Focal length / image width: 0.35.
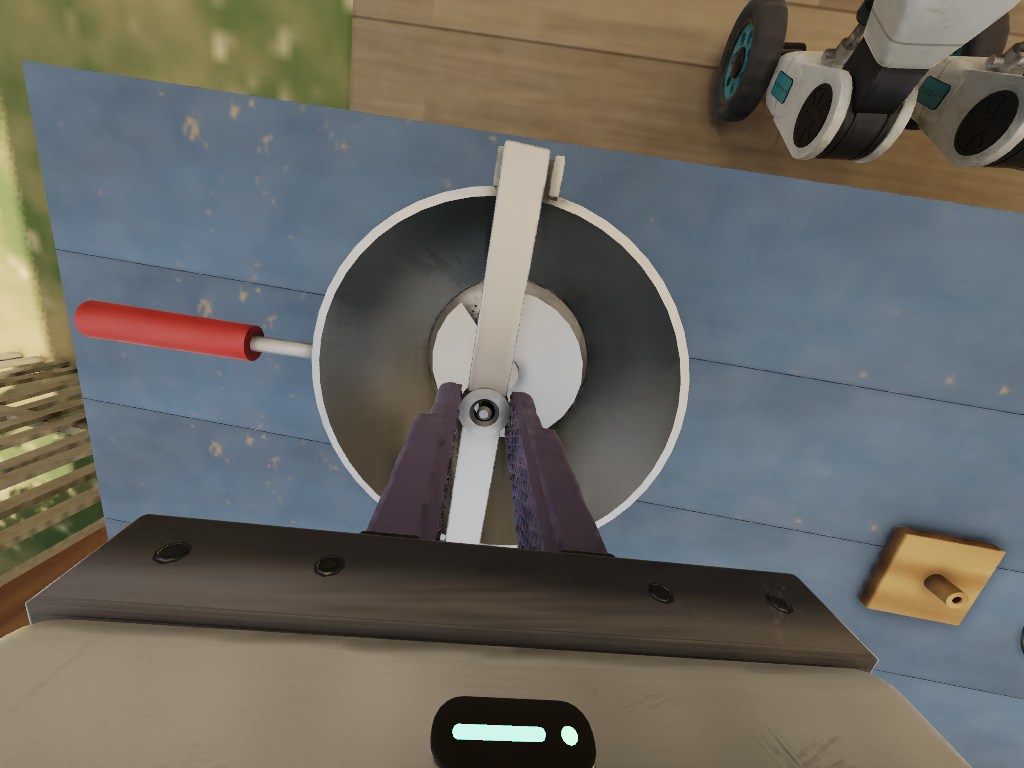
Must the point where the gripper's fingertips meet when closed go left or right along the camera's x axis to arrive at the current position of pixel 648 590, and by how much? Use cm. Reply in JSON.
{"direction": "right", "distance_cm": 4.0}

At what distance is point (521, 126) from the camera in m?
1.004

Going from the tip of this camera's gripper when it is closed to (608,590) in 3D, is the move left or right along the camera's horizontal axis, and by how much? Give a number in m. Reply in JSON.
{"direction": "right", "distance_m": 0.032}

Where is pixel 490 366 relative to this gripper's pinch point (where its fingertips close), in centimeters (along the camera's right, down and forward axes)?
(0.4, -2.2, -1.5)

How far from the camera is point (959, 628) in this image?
0.399 meters

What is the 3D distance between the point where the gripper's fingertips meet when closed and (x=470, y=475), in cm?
3.7

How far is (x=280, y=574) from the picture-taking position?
0.062 m

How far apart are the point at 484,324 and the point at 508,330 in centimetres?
1.2

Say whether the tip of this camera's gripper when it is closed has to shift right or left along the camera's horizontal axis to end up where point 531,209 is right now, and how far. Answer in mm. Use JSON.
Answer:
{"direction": "right", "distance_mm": 23}

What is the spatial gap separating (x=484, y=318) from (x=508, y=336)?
0.014 metres

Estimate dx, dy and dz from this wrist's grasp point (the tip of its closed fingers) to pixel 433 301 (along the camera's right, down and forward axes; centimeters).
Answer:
(-4.2, -7.3, 7.4)

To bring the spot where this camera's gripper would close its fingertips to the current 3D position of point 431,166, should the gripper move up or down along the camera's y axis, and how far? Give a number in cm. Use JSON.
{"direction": "up", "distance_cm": 19.1}

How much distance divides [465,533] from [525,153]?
0.634 ft

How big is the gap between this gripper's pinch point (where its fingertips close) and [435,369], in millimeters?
109

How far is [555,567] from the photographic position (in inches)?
2.88

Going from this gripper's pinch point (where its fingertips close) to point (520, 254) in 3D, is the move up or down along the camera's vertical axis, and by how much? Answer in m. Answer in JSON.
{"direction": "up", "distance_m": 0.072}

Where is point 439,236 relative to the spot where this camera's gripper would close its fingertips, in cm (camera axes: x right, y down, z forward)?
(-2.7, -9.8, 1.8)

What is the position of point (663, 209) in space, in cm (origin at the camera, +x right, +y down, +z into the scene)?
(12.2, -14.0, 31.3)

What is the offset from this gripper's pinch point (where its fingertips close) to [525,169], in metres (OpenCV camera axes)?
(0.021, -0.104, -0.042)

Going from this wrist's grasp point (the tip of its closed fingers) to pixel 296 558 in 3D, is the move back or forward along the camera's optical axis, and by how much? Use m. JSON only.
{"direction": "back", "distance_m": 0.142}
